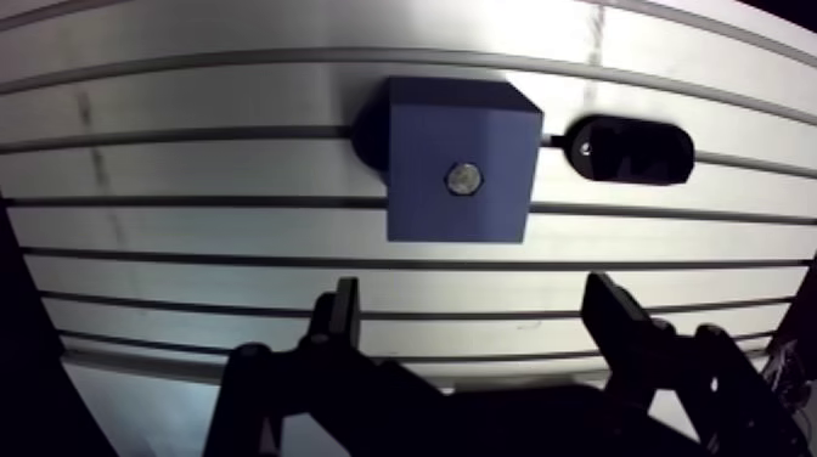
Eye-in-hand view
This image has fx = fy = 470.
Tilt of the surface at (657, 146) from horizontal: 72 degrees
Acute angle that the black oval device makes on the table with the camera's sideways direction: 3 degrees
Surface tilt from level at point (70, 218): 0 degrees
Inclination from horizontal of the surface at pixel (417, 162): 0 degrees
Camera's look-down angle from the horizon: 59 degrees
